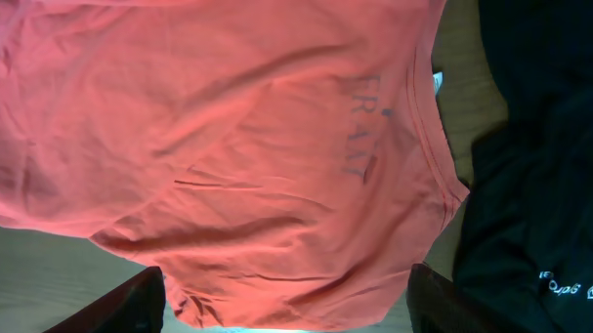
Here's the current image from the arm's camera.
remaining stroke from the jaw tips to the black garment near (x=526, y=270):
15.5 cm
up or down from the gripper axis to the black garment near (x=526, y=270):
down
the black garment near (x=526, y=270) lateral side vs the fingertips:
right
